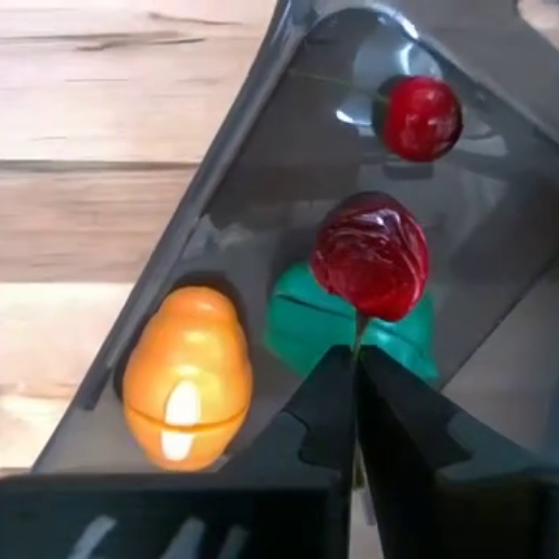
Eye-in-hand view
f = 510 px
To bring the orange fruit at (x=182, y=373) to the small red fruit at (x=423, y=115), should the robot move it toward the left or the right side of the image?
Right.
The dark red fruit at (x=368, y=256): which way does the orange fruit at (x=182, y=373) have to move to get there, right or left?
Right.
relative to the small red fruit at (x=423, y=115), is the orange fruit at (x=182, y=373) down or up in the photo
Down.
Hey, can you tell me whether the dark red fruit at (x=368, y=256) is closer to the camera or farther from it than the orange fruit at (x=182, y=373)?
Closer.
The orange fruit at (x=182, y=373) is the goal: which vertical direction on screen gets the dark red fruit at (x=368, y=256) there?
Down.
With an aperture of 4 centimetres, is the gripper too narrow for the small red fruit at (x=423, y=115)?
No.
